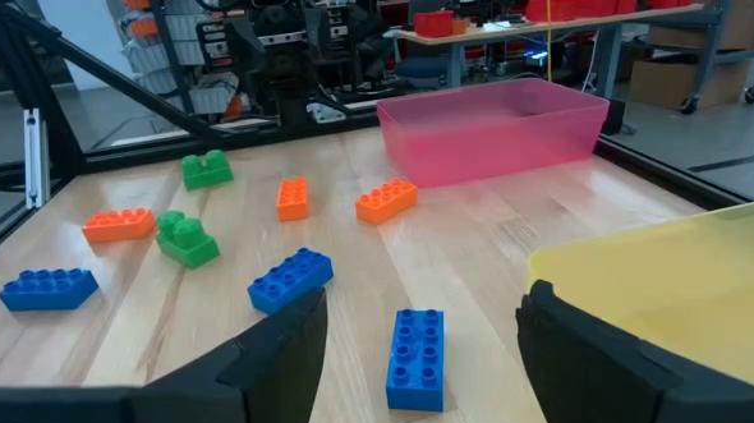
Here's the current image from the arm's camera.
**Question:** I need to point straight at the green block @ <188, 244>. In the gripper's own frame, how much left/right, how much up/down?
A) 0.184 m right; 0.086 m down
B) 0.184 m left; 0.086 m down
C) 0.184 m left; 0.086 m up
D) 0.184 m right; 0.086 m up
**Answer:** B)

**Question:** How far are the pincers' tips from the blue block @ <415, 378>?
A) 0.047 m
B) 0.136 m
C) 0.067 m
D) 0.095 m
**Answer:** B)

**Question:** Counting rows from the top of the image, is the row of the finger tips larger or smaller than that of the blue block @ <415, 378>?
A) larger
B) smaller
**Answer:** B)

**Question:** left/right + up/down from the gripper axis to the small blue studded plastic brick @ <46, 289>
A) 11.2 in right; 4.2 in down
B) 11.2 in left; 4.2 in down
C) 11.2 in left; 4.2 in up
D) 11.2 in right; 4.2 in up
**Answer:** B)

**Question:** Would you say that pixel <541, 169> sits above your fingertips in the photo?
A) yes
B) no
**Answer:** A)

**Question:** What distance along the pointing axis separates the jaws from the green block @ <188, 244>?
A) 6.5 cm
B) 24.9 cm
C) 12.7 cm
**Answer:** B)

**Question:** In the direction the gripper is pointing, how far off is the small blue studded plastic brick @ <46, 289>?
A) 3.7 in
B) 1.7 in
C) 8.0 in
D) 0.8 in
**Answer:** C)

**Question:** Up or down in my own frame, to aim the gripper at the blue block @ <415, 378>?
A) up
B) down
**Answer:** B)

